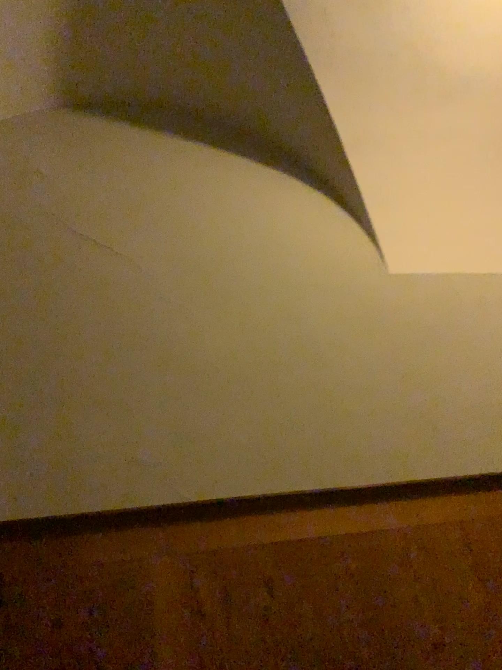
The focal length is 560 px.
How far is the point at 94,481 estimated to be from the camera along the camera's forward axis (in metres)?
2.13

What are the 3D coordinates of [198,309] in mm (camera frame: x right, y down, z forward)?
(-240, -91, 2631)

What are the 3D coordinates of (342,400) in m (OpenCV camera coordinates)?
(0.42, 0.32, 2.51)

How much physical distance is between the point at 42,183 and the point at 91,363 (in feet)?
3.52

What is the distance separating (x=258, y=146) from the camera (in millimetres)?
3311

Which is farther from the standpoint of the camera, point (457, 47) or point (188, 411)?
point (457, 47)

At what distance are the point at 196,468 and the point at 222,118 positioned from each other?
2084 millimetres

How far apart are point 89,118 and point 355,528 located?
258cm

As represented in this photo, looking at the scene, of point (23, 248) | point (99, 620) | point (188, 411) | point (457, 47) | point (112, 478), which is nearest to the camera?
point (99, 620)

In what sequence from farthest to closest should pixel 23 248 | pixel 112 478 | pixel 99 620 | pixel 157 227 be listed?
pixel 157 227, pixel 23 248, pixel 112 478, pixel 99 620

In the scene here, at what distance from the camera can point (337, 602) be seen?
2037 millimetres

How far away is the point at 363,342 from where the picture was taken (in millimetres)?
2697

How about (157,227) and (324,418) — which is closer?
(324,418)

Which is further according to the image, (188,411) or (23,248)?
(23,248)

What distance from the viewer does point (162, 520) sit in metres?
2.06

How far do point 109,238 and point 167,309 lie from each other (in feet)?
1.61

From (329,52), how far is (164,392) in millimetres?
1956

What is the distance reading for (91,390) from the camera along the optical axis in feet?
7.64

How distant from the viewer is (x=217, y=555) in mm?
2049

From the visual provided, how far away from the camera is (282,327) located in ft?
8.73

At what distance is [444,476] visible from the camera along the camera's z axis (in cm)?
239

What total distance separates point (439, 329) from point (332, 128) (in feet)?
4.04

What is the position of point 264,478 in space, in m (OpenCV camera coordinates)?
(0.06, 0.61, 2.28)
